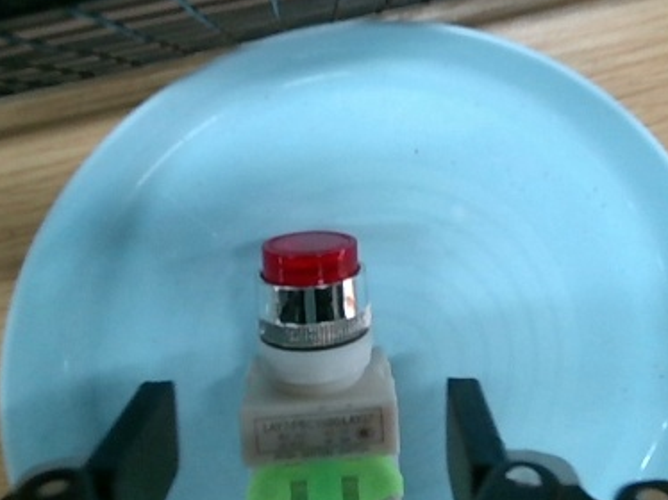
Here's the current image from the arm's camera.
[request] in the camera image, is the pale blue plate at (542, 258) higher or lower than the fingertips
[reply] Higher.
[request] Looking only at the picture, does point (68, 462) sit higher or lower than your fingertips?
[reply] Lower.
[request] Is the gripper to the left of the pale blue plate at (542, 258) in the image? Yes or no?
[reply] Yes.
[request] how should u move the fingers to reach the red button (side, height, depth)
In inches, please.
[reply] 0.1 to the left, 1.5 up, 0.1 forward
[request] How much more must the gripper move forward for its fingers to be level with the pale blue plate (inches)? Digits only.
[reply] 1.2
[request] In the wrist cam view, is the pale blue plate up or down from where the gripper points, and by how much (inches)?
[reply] 1.2 up
